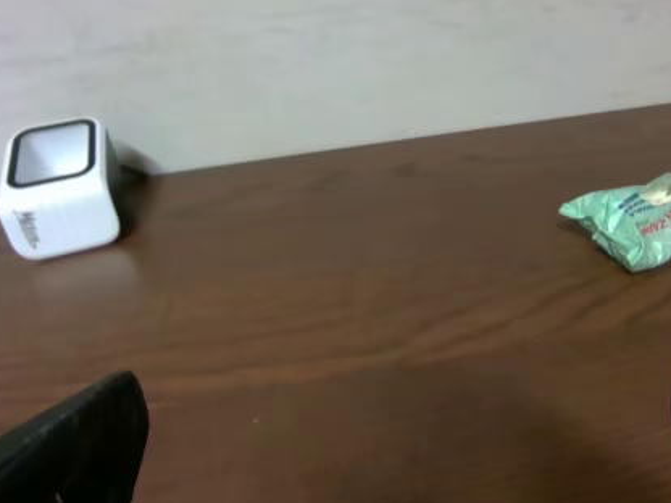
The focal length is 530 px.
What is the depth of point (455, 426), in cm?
28.4
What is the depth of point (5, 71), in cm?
51.6
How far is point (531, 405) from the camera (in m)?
0.29
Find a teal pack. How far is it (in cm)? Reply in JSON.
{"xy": [650, 221], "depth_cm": 38.8}
